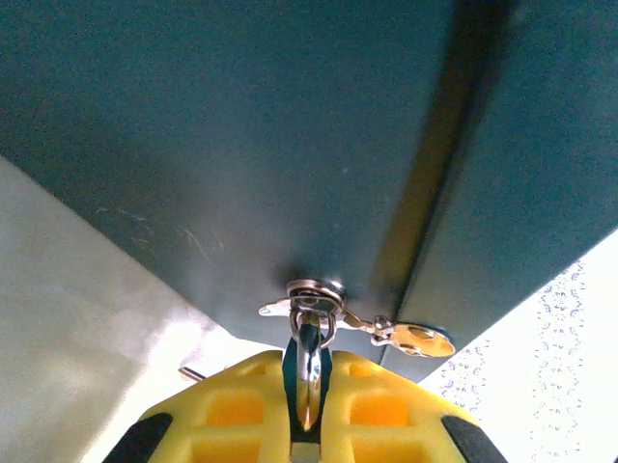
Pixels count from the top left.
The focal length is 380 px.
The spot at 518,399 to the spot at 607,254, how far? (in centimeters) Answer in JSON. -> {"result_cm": 28.0}
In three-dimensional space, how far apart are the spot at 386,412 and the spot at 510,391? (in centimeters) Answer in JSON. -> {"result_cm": 63.1}
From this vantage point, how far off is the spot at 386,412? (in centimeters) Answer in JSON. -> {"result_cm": 7.1}
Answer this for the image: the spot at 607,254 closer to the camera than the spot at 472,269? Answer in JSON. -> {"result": false}
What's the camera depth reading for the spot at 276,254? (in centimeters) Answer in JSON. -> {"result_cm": 7.5}
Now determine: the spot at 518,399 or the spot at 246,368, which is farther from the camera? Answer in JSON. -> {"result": "spot at 518,399"}
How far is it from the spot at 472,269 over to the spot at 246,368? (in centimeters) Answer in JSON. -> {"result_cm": 4.9}
